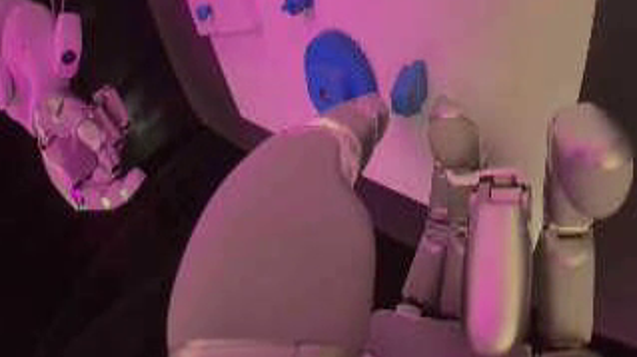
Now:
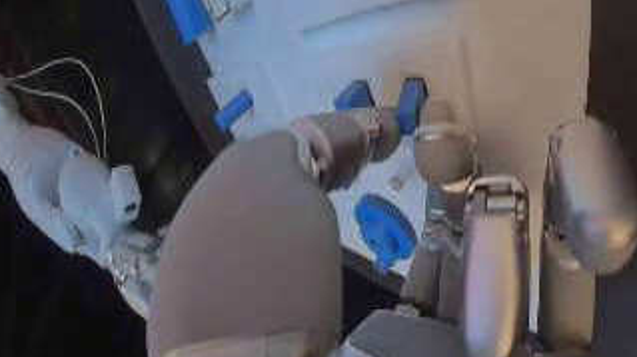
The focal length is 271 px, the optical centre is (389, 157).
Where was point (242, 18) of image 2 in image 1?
out of view
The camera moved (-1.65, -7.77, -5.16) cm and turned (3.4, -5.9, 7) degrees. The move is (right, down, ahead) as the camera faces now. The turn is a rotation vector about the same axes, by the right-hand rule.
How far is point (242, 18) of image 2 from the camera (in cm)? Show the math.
Same point in image 1: out of view, so can't triangulate
Depth by eye ≈ 19.8 cm
